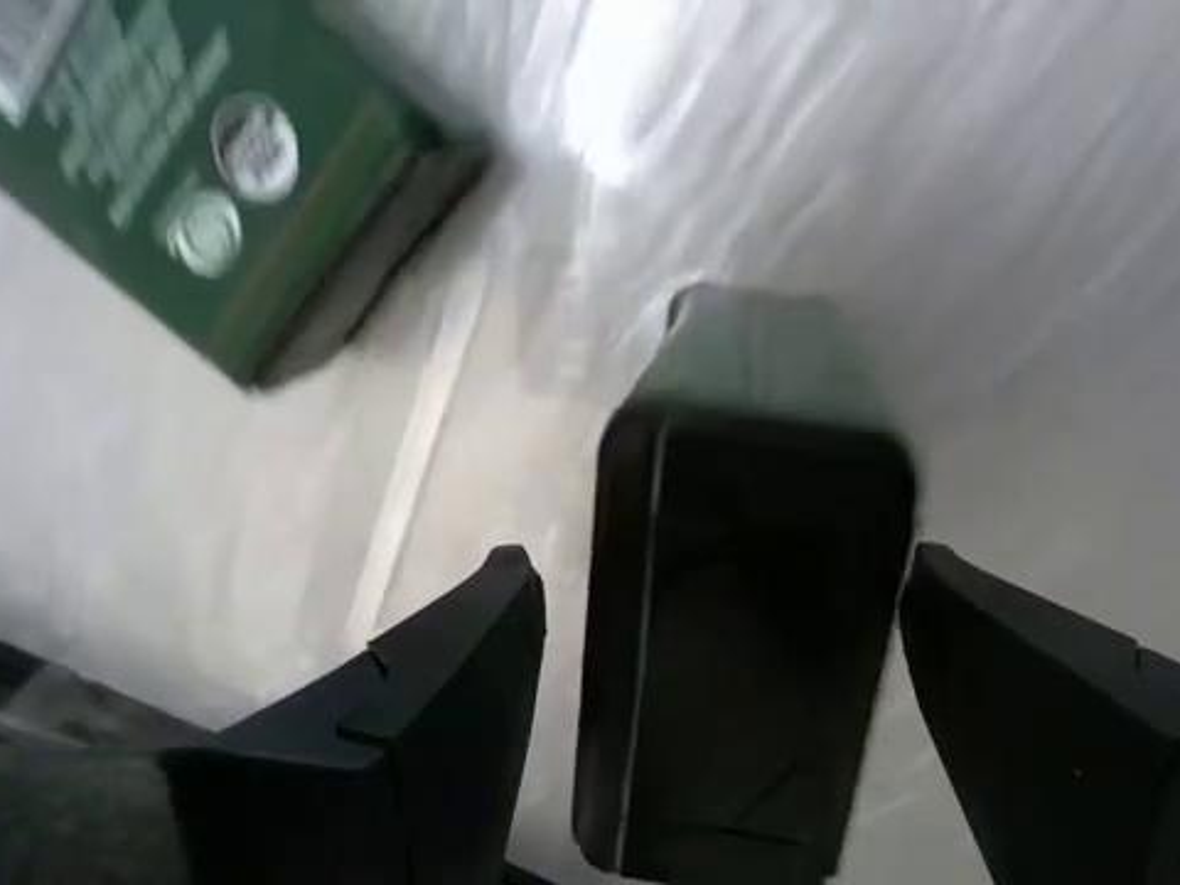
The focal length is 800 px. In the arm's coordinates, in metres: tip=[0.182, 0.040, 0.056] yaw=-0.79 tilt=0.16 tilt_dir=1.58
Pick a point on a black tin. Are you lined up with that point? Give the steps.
Black tin: pixel (751, 613)
Going straight down, the gripper lands at: (718, 592)
Error right in the picture ≈ 0.004 m
Error up in the picture ≈ 0.005 m (as if seen from straight overhead; perspective puts the point's pixel below the landing spot)
Picture right, in the arm's axes = (cos(yaw), sin(yaw)) = (cos(-0.79), sin(-0.79)) = (0.704, -0.710)
Picture up, in the arm's axes = (-sin(yaw), cos(yaw)) = (0.710, 0.704)
Move = error right × picture right + error up × picture up = 0.004 × (0.704, -0.710) + 0.005 × (0.710, 0.704) = (0.006, 0.001) m
Target = tip + move = (0.182, 0.040) + (0.006, 0.001) = (0.188, 0.041) m
Distance to move = √(0.006² + 0.001²) = 0.006 m
Lined up (within 0.02 m)? 0.006 < 0.02, so yes
